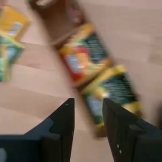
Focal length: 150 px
The tray located at x=100, y=67 is on the left or the right of the end effector?
[a] left
[b] right

[b] right

If the end effector travels 60 mm straight along where it's pointed, does it stop short of the tray located at x=100, y=67?
[a] No
[b] Yes

[b] Yes

